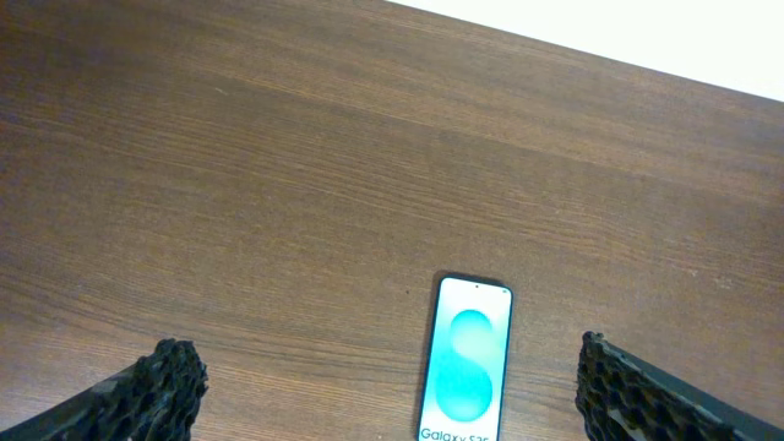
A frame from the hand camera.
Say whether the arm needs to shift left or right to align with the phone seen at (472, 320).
right
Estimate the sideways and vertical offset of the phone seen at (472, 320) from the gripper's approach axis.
78 mm to the right; 185 mm down
